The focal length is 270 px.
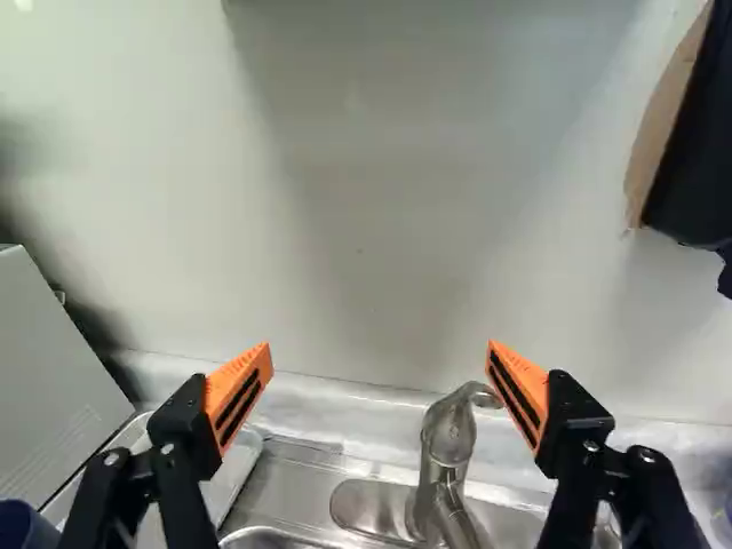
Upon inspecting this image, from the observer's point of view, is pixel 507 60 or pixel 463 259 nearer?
pixel 507 60

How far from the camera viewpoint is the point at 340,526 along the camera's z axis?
32.4 centimetres

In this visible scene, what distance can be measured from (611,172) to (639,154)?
0.021 m

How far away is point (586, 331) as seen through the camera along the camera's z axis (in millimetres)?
287

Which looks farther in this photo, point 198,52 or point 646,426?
point 646,426

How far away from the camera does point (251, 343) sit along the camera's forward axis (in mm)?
398

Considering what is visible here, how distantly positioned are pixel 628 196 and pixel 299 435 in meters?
0.493

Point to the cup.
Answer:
(23, 527)

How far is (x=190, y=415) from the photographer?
106 millimetres

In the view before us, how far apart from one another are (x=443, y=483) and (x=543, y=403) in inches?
7.07

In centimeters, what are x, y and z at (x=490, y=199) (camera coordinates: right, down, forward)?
(10.0, -7.6, 24.1)

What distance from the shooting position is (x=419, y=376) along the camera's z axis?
367 mm

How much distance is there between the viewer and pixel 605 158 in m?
0.210

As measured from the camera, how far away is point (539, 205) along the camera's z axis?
23.6cm

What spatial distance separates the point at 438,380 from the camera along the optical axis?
1.190 feet

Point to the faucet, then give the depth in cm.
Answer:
(447,456), 23.4 cm

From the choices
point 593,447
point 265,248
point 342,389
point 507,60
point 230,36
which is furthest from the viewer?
point 342,389

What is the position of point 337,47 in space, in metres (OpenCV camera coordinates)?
(-0.030, -0.183, 0.207)

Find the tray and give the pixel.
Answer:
[228,471]

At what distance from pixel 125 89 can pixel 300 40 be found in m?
0.187
